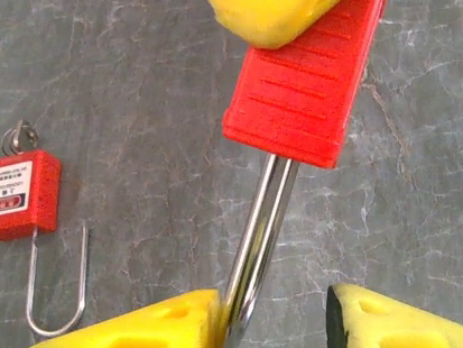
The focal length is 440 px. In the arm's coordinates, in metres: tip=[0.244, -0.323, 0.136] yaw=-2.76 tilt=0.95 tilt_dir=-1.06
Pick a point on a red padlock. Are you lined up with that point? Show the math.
Red padlock: at (304, 94)
Spot straight below the gripper: (271, 309)
Error right in the image ≈ 0.013 m
Error up in the image ≈ 0.029 m
Image right, in the arm's axes = (cos(yaw), sin(yaw)) = (cos(-2.76), sin(-2.76)) = (-0.928, -0.372)
Image up, in the arm's axes = (-sin(yaw), cos(yaw)) = (0.372, -0.928)
Move = error right * image right + error up * image up = 0.013 * (-0.928, -0.372) + 0.029 * (0.372, -0.928) = (-0.001, -0.032) m
Target = tip + move = (0.244, -0.323) + (-0.001, -0.032) = (0.243, -0.355) m
Length of the move = sqrt((-0.001)^2 + (-0.032)^2) = 0.032 m
Lined up (within 0.02 m)? 0.032 >= 0.02, so no
